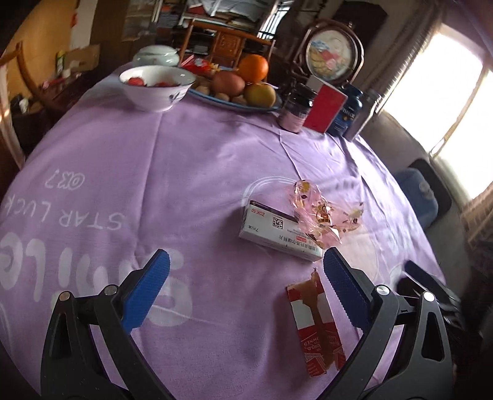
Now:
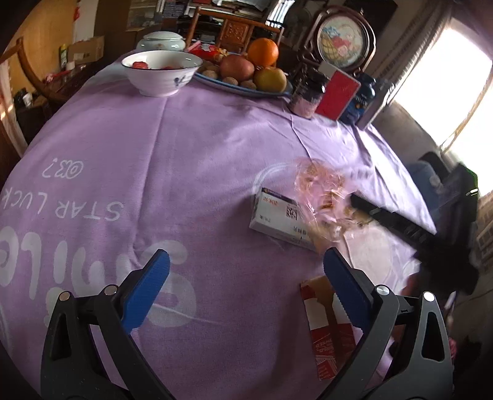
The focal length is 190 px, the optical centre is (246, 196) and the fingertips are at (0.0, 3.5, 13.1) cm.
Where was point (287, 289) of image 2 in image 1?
[274, 292]
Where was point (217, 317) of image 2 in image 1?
[211, 317]
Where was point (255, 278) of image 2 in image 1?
[245, 282]
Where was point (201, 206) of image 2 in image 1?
[195, 217]
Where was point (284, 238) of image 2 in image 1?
[271, 245]
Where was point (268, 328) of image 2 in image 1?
[258, 327]
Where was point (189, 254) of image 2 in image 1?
[185, 260]
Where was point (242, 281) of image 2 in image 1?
[233, 285]
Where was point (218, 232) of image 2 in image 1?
[211, 241]
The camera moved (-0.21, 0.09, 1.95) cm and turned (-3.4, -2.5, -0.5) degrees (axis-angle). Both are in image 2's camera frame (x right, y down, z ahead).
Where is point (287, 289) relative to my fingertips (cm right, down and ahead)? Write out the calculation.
Match in image 1: (274, 292)
Lens distortion: too large to triangulate
Depth by eye ≈ 16.0 cm
Right of the camera ≈ 3.8 cm
Down from the camera ≈ 8.7 cm
Offset = (right, down, depth) − fingertips = (3.8, 8.7, 16.0) − (0.0, 3.5, 13.1) = (3.8, 5.2, 2.9) cm
Is that point where the fingertips would close? no
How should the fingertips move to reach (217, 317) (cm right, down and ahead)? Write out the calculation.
Match in image 1: (211, 317)
Lens distortion: too large to triangulate
Depth by eye ≈ 12.8 cm
Right of the camera ≈ -2.4 cm
Down from the camera ≈ 9.6 cm
Offset = (right, down, depth) − fingertips = (-2.4, 9.6, 12.8) − (0.0, 3.5, 13.1) = (-2.4, 6.1, -0.3) cm
Is that point where the fingertips would close? no
